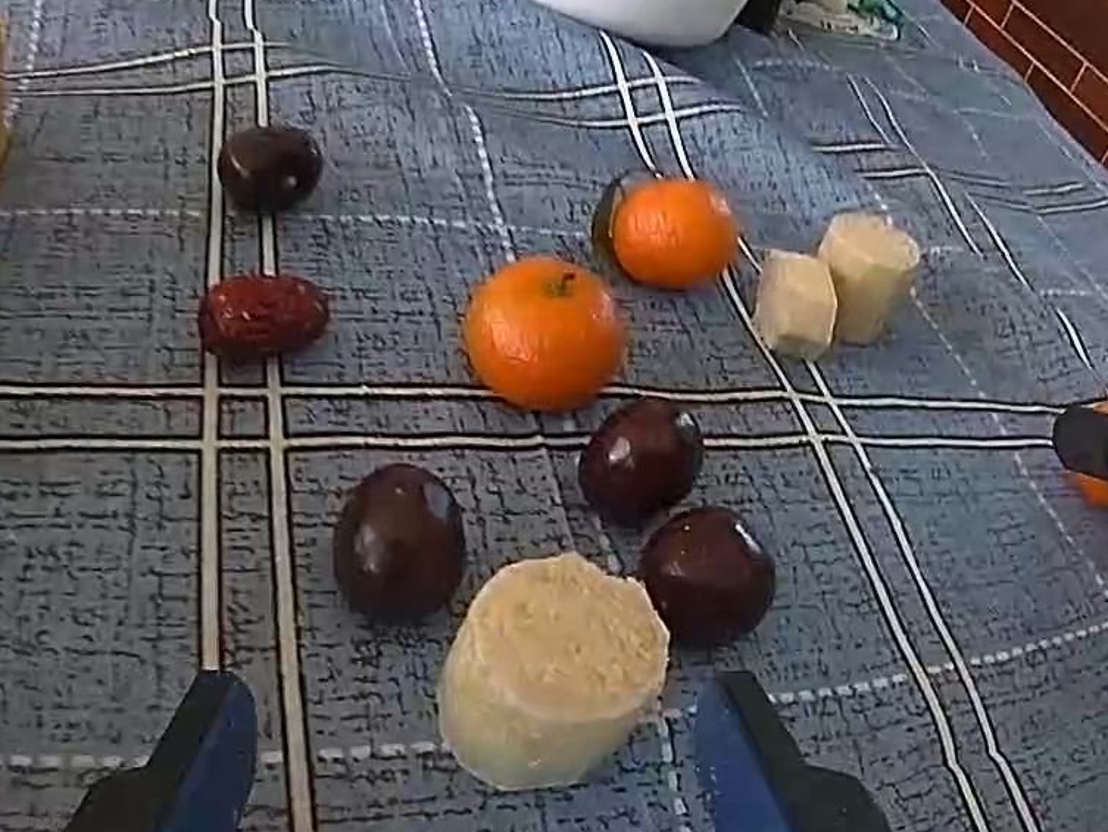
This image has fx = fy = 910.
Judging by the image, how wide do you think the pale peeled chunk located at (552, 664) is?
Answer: around 3.3cm
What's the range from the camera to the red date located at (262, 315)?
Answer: around 19.9cm
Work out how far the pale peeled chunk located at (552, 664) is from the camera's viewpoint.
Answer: around 13.9cm
